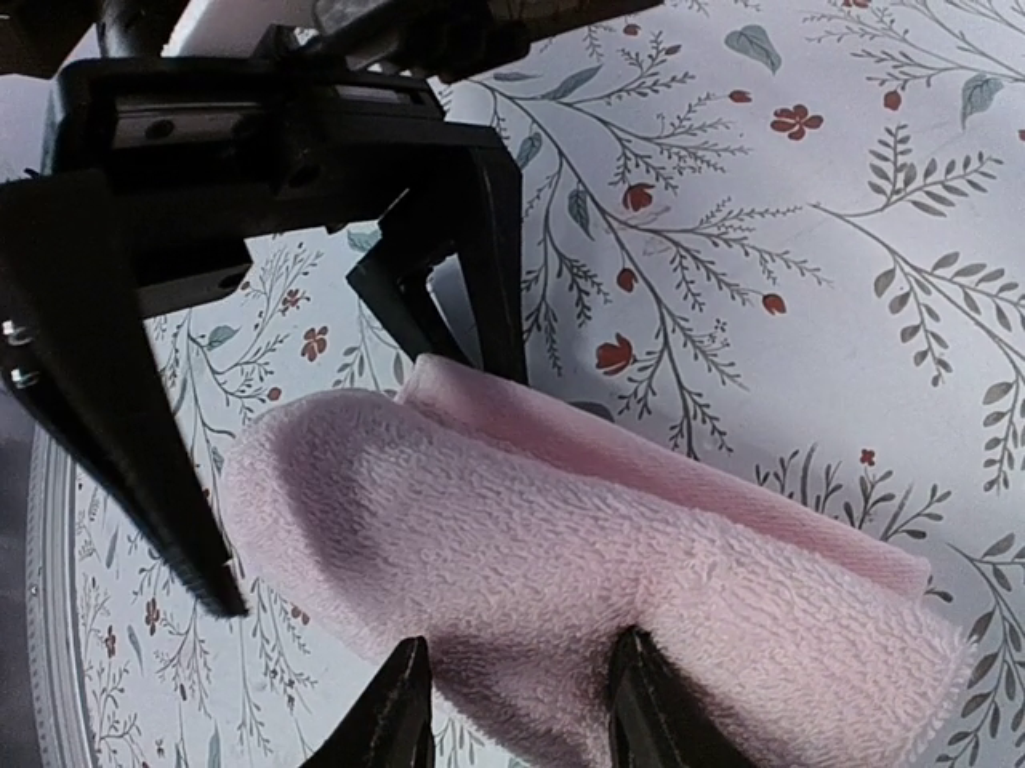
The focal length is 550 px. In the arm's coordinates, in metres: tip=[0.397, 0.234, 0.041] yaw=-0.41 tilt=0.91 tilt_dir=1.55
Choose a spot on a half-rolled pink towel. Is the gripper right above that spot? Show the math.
Half-rolled pink towel: at (474, 404)
Going straight down, the gripper lands at: (522, 659)
Error right in the image ≈ -0.021 m
Error up in the image ≈ 0.061 m
Image right, in the arm's axes = (cos(yaw), sin(yaw)) = (cos(-0.41), sin(-0.41)) = (0.917, -0.399)
Image up, in the arm's axes = (-sin(yaw), cos(yaw)) = (0.399, 0.917)
Move = error right * image right + error up * image up = -0.021 * (0.917, -0.399) + 0.061 * (0.399, 0.917) = (0.005, 0.064) m
Target = tip + move = (0.397, 0.234) + (0.005, 0.064) = (0.402, 0.298) m
Distance to move = sqrt(0.005^2 + 0.064^2) = 0.064 m
Lined up (within 0.02 m)? 0.064 >= 0.02, so no
